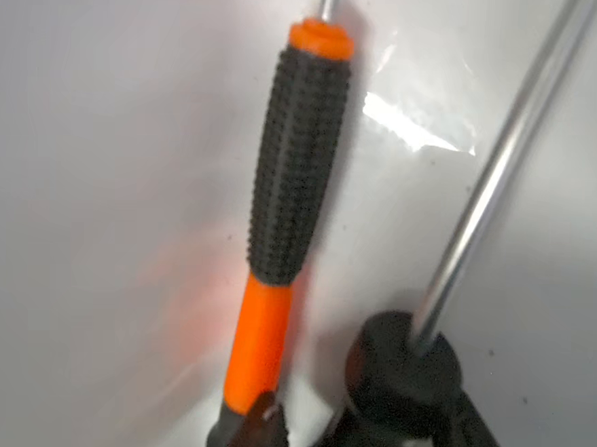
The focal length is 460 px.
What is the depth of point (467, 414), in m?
0.086
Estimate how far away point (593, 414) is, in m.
0.090
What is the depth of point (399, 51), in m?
0.086
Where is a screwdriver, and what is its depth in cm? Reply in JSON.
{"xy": [310, 81], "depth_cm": 7.9}
